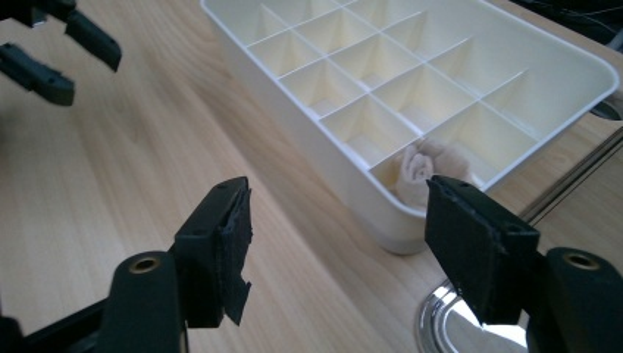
Depth comparison of the point at 432,296 and the point at 216,19: the farther is the point at 216,19.
Along the camera's viewing axis, the point at 344,337 is 20.2 centimeters out.
Ranking the point at 221,278 and the point at 153,330 by depth, the farther comes out as the point at 221,278.
